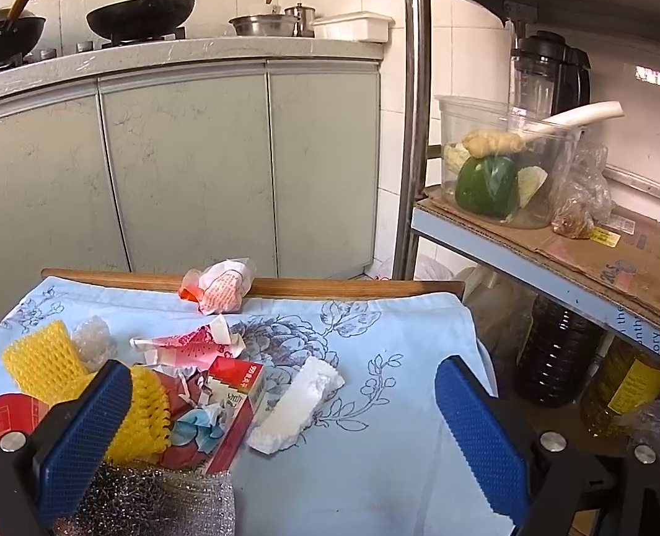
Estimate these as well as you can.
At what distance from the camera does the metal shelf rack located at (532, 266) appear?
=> 0.437 meters
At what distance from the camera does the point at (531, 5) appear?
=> 0.550 meters
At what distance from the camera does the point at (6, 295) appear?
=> 0.620 meters
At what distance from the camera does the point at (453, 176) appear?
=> 0.544 meters
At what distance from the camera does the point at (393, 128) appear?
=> 1.075 meters
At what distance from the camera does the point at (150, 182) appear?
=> 0.755 meters
